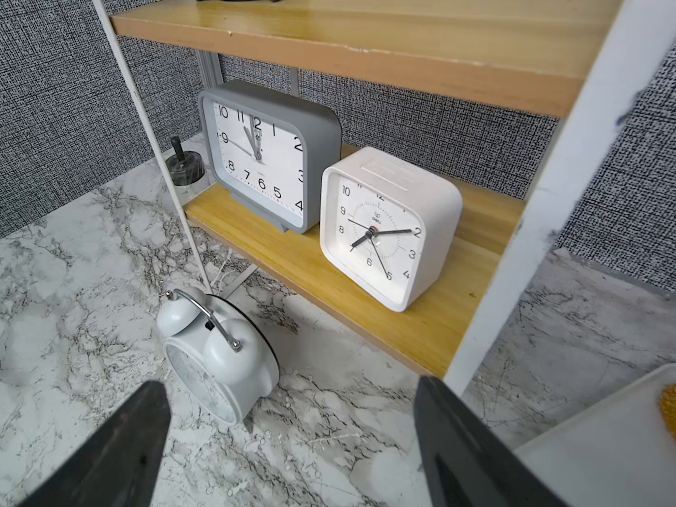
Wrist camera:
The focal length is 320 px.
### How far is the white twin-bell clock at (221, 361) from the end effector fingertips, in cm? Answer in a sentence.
The gap from the gripper tips to the white twin-bell clock at (221, 361) is around 19.1 cm.

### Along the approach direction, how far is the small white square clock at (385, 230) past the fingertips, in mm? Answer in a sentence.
The approach depth from the fingertips to the small white square clock at (385, 230) is about 129 mm.

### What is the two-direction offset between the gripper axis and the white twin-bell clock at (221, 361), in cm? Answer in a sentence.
Move the gripper 5.9 cm to the left and 13.1 cm down.

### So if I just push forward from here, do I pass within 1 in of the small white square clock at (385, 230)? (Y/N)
N

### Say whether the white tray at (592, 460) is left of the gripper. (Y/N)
N

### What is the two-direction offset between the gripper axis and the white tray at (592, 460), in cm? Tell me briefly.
It's 26.9 cm to the right and 22.6 cm down.

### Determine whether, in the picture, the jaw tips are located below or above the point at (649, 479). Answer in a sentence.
In the picture, the jaw tips are above the point at (649, 479).

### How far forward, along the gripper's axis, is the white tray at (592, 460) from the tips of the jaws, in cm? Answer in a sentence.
The remaining forward travel before the fingers are even with the white tray at (592, 460) is 10.8 cm.

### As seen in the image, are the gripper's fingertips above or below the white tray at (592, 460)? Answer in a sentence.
In the image, the gripper's fingertips are above the white tray at (592, 460).

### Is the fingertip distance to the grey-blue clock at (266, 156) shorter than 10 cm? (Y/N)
N

